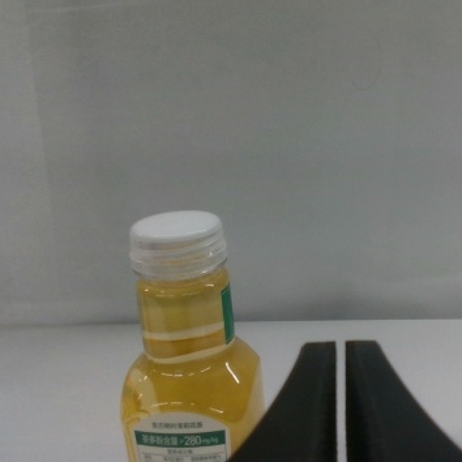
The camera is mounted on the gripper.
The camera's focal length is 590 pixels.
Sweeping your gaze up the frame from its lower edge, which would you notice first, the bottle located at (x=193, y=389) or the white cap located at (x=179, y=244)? the bottle
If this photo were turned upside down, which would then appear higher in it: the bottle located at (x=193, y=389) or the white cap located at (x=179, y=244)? the bottle
